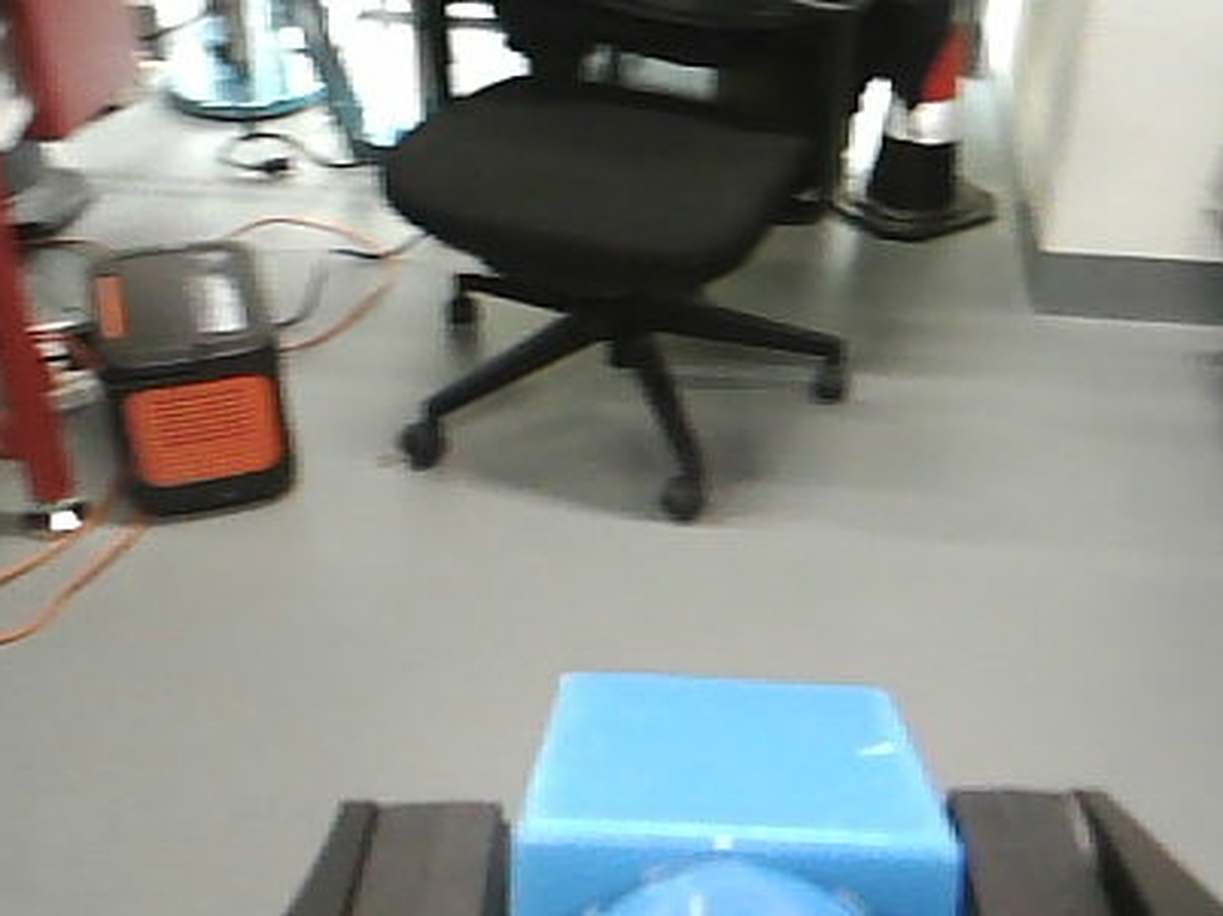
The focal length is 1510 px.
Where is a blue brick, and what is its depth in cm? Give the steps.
Location: (725, 807)
Edge pixels: (514, 851), (958, 861)
Size in pixels = sqrt((958 - 514)**2 + (861 - 851)**2) = 444 px
Actual size ~ 3.0 cm
Depth = focal length * actual size / size in pixels = 1510 * 3.0 / 444 = 10.2 cm
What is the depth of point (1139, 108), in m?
2.22
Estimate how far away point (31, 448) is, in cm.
183.9
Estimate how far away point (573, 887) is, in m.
0.10
